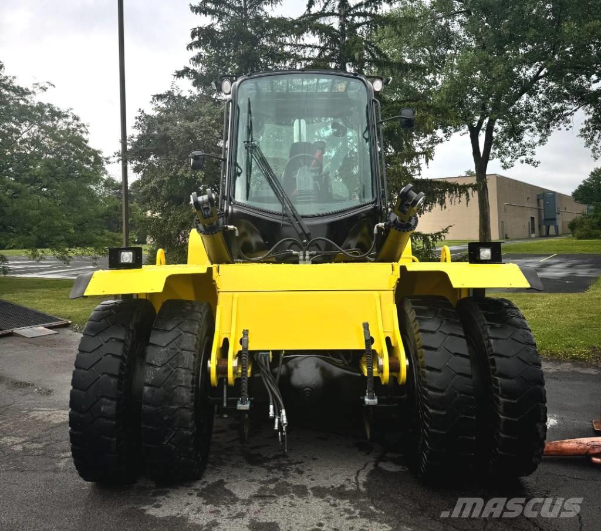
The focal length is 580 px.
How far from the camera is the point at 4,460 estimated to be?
4414mm

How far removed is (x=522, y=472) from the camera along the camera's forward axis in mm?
3631

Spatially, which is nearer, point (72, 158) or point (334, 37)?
point (334, 37)

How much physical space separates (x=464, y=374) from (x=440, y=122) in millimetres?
14077

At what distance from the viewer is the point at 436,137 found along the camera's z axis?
30.8 meters

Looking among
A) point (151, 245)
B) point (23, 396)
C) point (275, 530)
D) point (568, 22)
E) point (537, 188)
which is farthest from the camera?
point (537, 188)

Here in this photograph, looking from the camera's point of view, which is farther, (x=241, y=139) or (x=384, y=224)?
(x=241, y=139)

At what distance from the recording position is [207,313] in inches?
156

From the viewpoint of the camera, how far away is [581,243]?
138 ft

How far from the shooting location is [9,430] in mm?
5230

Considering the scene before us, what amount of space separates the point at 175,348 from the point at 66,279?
2161 cm

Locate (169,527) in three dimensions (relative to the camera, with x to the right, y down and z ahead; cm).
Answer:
(-73, 147, 325)

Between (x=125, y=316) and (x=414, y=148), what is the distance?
13.6 meters

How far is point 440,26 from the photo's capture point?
29781 mm

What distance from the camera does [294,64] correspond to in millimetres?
17516

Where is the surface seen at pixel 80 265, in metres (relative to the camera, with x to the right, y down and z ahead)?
(-12.17, 0.02, 32.12)

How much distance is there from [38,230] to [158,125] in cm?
487

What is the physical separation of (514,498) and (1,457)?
3739 mm

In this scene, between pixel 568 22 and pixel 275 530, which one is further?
pixel 568 22

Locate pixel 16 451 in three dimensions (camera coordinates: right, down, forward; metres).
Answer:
(-2.27, 1.48, 4.63)

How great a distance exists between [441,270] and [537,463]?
52.6 inches

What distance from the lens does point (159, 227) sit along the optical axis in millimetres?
18156

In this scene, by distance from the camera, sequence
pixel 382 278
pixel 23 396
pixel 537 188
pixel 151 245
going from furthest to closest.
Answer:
pixel 537 188, pixel 151 245, pixel 23 396, pixel 382 278
